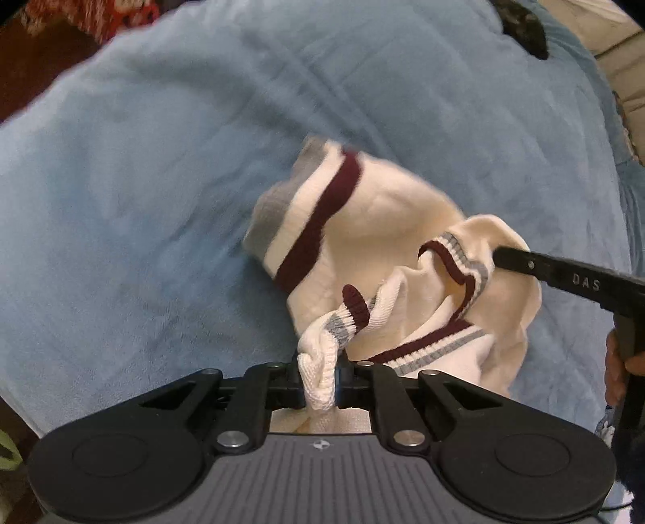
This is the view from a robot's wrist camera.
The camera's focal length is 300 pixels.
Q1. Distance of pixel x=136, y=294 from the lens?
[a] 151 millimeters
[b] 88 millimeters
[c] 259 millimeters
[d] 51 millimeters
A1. a

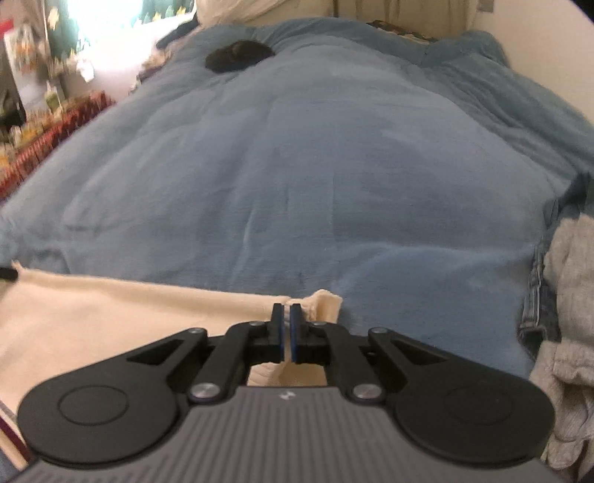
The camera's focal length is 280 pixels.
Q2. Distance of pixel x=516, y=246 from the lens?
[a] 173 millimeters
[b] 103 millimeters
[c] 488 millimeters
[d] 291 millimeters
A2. a

